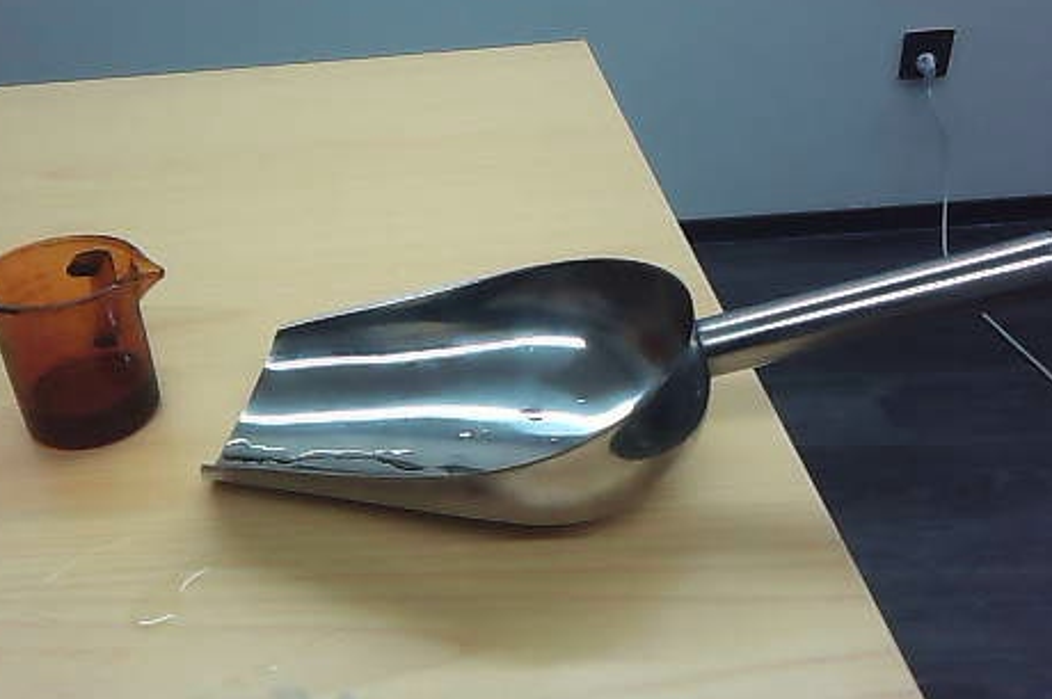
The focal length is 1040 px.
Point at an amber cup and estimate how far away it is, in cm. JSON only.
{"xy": [56, 300], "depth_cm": 39.5}
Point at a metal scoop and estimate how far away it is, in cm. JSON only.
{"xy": [529, 394], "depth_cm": 37.4}
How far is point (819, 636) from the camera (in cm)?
28.7
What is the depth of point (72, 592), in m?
0.322
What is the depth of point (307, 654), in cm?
29.4
